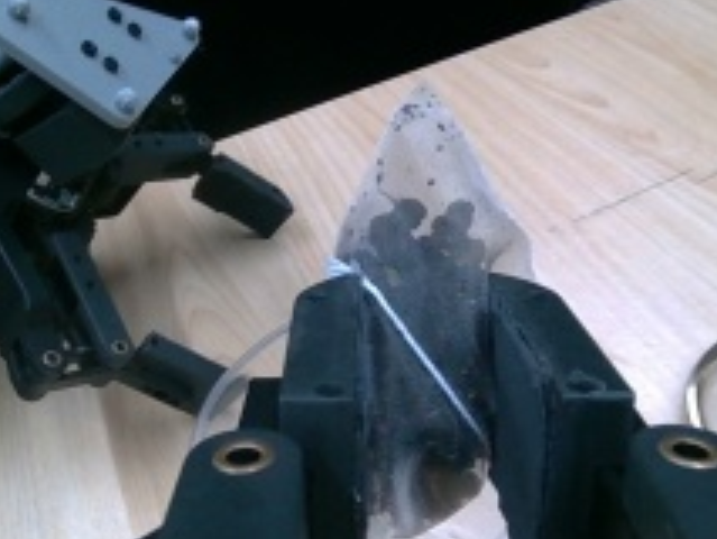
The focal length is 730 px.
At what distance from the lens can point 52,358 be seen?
0.217m

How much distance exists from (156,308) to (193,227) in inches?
2.03

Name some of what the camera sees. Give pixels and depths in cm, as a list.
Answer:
- tea bag (425, 240): 9.8 cm

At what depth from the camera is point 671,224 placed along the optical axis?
30.2cm

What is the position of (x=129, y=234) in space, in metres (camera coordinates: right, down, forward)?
(-0.108, -0.017, 0.348)

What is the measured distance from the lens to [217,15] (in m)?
1.026

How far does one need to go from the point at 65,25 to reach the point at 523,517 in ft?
0.603

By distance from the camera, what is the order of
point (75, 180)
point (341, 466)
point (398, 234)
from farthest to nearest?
point (75, 180) → point (398, 234) → point (341, 466)

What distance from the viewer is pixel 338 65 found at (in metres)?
1.165

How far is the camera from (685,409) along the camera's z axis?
239mm

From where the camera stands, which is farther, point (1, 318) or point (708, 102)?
point (708, 102)

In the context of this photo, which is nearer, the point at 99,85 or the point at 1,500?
the point at 99,85

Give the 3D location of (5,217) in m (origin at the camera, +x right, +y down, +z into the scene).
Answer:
(-0.110, -0.016, 0.228)

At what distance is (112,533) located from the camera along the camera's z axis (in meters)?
0.237

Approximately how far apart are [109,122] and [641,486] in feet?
0.604

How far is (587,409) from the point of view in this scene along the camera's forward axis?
0.241 feet

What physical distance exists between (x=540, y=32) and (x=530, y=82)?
2.09 inches

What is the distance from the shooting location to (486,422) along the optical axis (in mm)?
94
